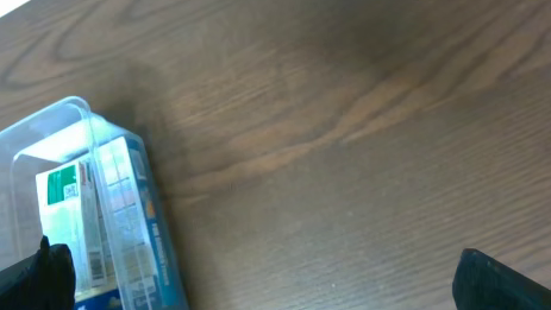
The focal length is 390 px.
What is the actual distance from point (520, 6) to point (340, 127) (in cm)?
18.7

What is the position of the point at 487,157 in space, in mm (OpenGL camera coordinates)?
(175, -2, -323)

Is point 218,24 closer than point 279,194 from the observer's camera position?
No

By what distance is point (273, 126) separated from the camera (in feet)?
1.245

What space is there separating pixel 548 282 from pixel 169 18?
43.7 cm

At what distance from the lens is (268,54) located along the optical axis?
39.5cm

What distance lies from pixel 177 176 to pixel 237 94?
10.5cm

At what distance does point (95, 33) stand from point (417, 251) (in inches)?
17.06

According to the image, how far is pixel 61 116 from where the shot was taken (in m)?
0.345

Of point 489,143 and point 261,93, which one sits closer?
point 489,143

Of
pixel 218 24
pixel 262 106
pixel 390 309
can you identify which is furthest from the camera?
pixel 218 24

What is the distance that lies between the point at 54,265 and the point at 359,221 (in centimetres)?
28.6

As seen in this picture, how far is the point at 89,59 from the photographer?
1.507 feet

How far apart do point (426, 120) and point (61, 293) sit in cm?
31.8

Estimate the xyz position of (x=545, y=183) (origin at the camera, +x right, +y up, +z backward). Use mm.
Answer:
(212, -22, -309)

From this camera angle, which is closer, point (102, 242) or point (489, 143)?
point (489, 143)

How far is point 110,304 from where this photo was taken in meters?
0.354

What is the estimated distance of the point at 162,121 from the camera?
416mm

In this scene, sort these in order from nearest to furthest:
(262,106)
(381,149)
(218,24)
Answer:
(381,149)
(262,106)
(218,24)

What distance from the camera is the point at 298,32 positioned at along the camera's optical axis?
38.9 cm

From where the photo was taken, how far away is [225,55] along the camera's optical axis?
409 millimetres

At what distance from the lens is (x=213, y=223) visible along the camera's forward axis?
379mm

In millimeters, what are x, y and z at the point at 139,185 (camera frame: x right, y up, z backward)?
(-133, -30, -376)
